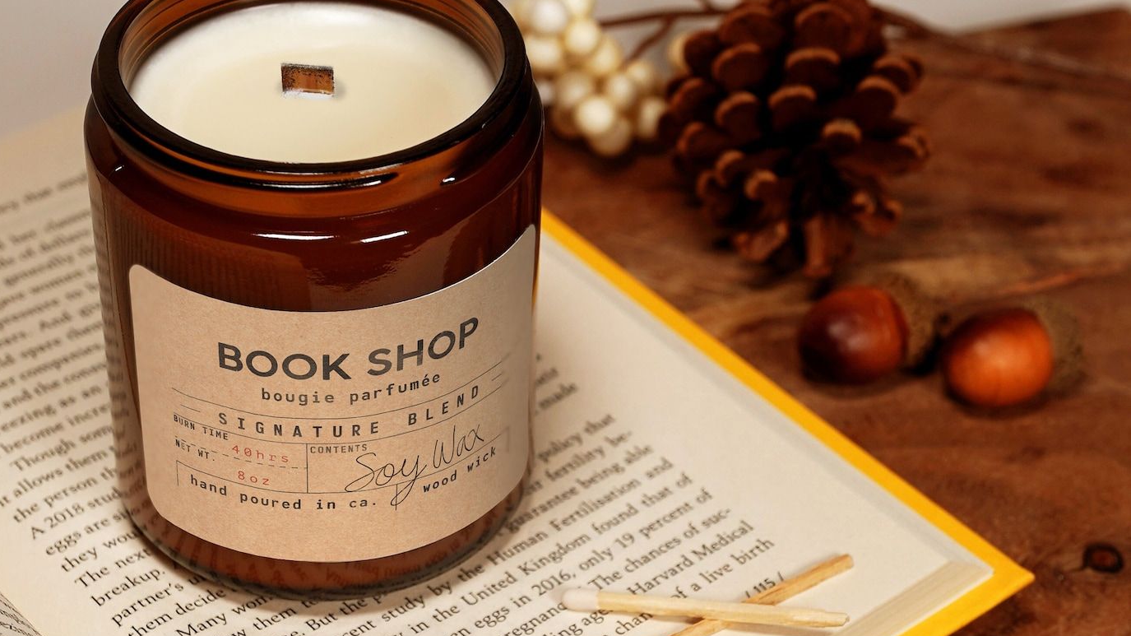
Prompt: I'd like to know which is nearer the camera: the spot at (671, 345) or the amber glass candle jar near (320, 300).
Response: amber glass candle jar near (320, 300)

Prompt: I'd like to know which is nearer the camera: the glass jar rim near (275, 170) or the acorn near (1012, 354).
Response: glass jar rim

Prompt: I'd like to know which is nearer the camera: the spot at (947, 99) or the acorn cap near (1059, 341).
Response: acorn cap near (1059, 341)

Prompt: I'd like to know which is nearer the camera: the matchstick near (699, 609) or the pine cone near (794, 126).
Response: matchstick

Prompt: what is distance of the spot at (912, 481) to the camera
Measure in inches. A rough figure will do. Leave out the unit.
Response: 18

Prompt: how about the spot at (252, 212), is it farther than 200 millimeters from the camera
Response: Yes

